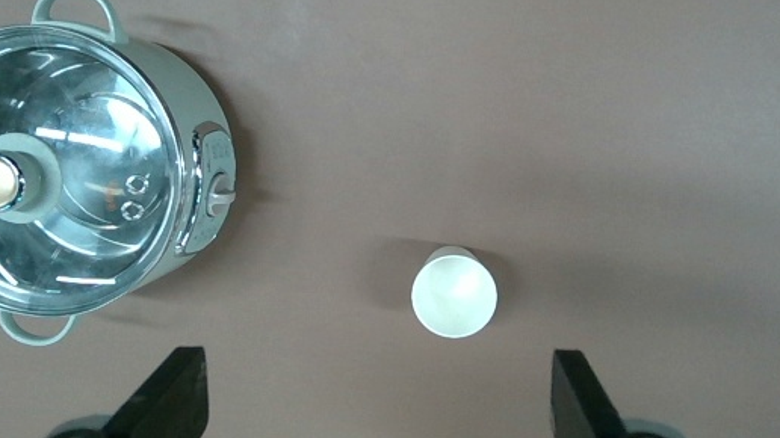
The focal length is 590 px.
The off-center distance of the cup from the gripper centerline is forty-three millimetres right.
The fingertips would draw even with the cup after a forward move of three hundred sixty millimetres.
